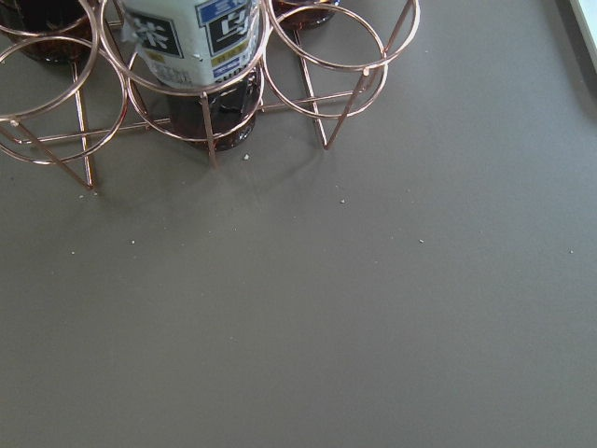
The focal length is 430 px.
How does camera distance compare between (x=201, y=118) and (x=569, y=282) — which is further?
(x=569, y=282)

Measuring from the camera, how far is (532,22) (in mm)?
398

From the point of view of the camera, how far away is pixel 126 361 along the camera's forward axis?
29.1 cm

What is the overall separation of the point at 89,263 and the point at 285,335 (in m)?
0.15

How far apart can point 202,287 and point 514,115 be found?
297 mm

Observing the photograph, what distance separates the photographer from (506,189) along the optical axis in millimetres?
358

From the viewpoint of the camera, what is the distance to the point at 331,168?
341 millimetres

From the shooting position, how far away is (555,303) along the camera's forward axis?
342 mm

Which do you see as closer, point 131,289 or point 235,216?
point 131,289

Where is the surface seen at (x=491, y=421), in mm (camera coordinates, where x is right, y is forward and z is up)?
(140, 315, -142)

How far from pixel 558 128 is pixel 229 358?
0.34 meters

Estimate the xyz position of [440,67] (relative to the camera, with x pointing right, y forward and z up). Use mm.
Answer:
(122, 374, 137)

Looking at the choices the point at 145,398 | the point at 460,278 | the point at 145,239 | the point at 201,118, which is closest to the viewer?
the point at 201,118

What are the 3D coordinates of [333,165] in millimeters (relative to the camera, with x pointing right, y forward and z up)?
(27, 341, 48)

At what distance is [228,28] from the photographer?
0.18m

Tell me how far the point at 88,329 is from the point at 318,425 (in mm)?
169

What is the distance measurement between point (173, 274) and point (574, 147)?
0.35 meters

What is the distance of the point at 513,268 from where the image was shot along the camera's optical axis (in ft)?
1.13

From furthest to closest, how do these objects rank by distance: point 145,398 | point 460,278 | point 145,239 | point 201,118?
point 460,278
point 145,239
point 145,398
point 201,118

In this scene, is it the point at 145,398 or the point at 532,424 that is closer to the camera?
the point at 145,398

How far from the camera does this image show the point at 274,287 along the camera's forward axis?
1.033ft

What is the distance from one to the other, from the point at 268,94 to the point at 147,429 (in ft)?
0.84

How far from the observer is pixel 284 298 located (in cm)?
31.4
